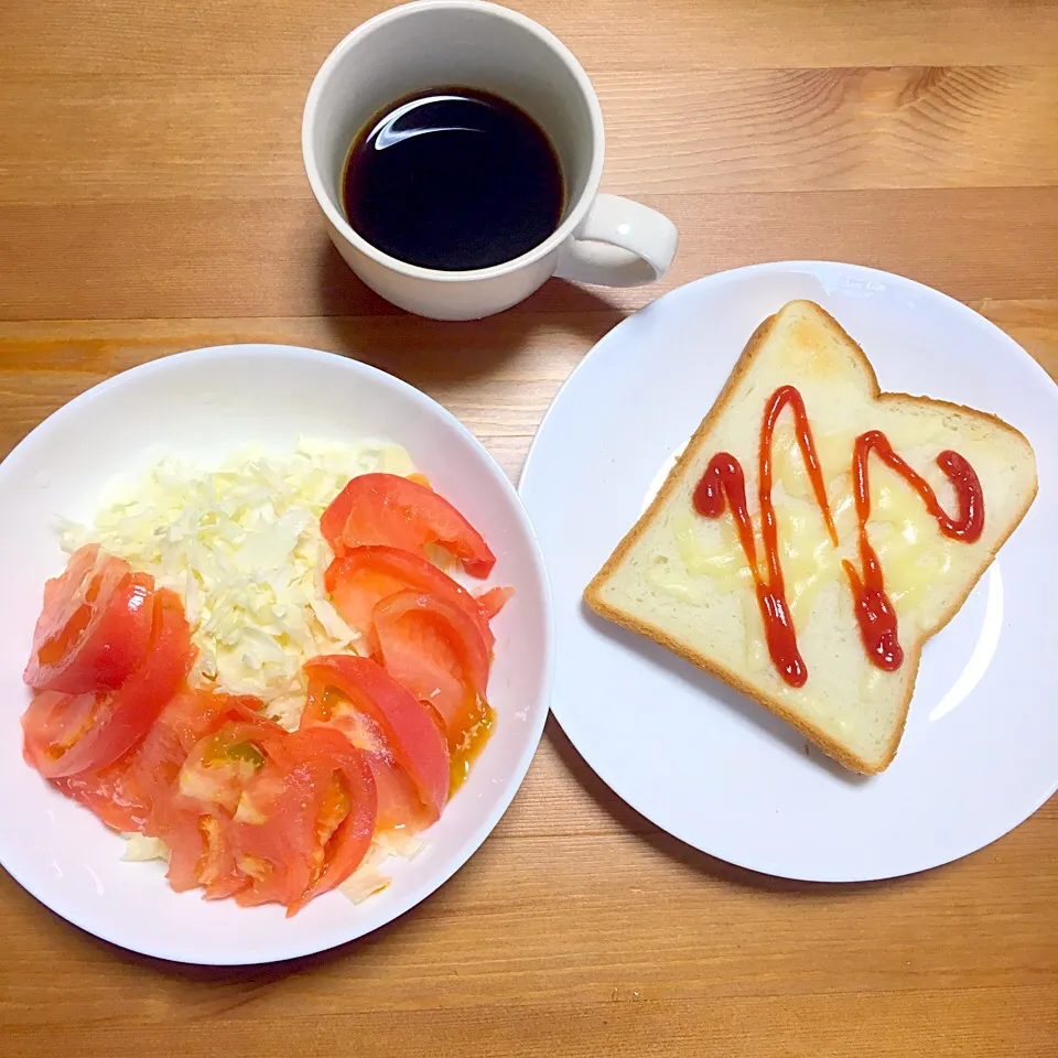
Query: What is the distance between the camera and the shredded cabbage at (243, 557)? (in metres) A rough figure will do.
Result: 0.46
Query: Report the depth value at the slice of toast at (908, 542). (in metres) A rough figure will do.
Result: 0.50
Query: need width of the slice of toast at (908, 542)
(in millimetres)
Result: 120
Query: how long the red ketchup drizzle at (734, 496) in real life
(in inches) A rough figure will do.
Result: 4
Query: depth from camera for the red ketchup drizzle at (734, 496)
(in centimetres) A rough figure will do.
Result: 50
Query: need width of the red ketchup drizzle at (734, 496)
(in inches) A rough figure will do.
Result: 2
